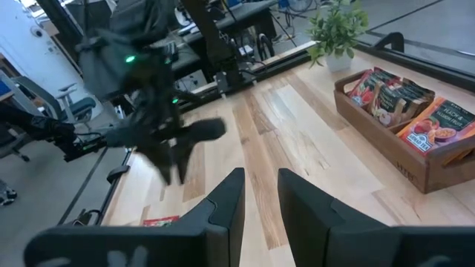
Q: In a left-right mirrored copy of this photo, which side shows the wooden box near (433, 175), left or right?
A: left
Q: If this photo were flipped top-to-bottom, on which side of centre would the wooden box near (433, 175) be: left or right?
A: right
